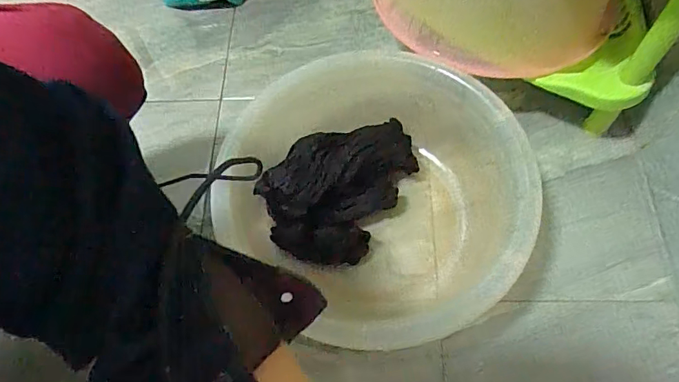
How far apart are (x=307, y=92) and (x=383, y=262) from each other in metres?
0.238

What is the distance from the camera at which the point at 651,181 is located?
58.9 centimetres

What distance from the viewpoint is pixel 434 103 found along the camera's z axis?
64.1cm

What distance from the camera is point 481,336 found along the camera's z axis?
536 millimetres

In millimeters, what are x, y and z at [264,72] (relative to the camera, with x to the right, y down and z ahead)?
(-114, -181, 721)

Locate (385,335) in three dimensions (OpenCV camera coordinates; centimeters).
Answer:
(4.2, 13.2, 43.1)

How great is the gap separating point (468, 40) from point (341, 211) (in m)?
0.259

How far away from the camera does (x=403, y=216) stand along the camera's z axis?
609mm

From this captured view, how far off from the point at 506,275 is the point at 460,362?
147 millimetres

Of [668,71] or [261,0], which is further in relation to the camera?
[261,0]

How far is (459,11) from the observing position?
54.8cm

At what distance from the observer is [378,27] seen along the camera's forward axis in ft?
2.435

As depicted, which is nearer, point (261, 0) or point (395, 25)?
point (395, 25)

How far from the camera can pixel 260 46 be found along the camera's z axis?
2.460ft

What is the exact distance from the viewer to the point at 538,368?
0.527 meters

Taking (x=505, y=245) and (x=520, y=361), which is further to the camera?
(x=520, y=361)

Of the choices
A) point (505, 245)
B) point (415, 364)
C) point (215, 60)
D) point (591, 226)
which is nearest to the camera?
point (505, 245)

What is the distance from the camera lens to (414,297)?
0.558 metres

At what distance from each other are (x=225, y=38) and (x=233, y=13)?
0.052 metres

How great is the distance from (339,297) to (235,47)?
17.21 inches

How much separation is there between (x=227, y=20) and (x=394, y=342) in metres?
0.608

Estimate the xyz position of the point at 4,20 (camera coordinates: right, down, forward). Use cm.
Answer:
(-26.8, -13.6, 37.7)

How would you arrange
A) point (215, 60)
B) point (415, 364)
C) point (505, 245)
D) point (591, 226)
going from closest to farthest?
1. point (505, 245)
2. point (415, 364)
3. point (591, 226)
4. point (215, 60)
